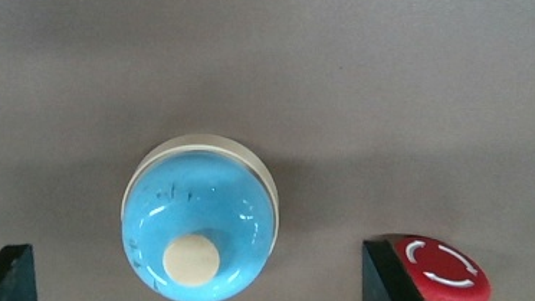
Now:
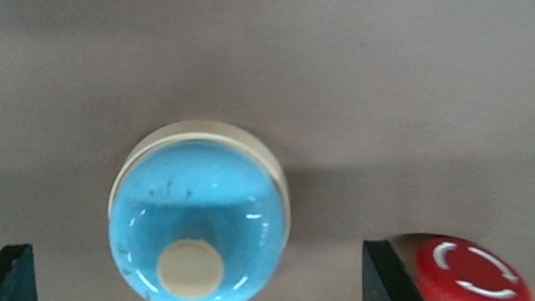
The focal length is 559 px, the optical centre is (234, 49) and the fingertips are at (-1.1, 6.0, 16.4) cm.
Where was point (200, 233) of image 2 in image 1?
[200, 231]
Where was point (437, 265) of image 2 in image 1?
[408, 260]
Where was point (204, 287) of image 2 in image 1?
[204, 278]
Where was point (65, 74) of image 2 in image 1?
[83, 94]
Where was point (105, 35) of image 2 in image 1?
[118, 60]
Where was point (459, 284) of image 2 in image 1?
[425, 275]
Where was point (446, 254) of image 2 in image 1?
[415, 250]
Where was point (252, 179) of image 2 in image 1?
[245, 185]
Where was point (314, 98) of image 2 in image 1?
[299, 114]
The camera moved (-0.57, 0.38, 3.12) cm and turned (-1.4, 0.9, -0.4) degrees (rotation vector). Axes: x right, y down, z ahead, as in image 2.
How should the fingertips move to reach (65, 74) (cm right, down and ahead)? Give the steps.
In image 1: (83, 94)
Lens distortion: small, but the parallax is too slight for a reliable depth
Estimated depth ≈ 19.8 cm
Right of the camera = (x − centre x) × depth / focal length = (65 − 234) × 19.8 / 559 = -6.0 cm
Down from the camera = (y − centre y) × depth / focal length = (74 − 49) × 19.8 / 559 = 0.9 cm
From the fingertips = (right, down, depth) − fingertips = (-6.0, 0.9, 19.8) − (-1.1, 6.0, 16.4) = (-4.9, -5.1, 3.4) cm
Is that point where the fingertips would close? no
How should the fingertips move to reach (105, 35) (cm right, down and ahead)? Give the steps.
In image 1: (118, 60)
Lens distortion: small
Without the rotation = (118, 60) rotated by (1.4, -0.9, 0.4) degrees = (109, 46)
Shift in y = 46 − 35 = 11 px
Pixels from centre = 46 − 49 = -3 px
Depth = (focal length × move down − pixels from centre × move ahead) / shift = (559 × 0.38 − (-3) × 3.12) / 11 = (212.42 − (-9.36)) / 11 = 221.78 / 11 = 20.2 cm
Right of the camera = (x − centre x) × depth / focal length = (105 − 234) × 20.2 / 559 = -4.7 cm
Down from the camera = (y − centre y) × depth / focal length = (35 − 49) × 20.2 / 559 = -0.5 cm
From the fingertips = (right, down, depth) − fingertips = (-4.7, -0.5, 20.2) − (-1.1, 6.0, 16.4) = (-3.6, -6.5, 3.8) cm
Is that point where the fingertips would close? no
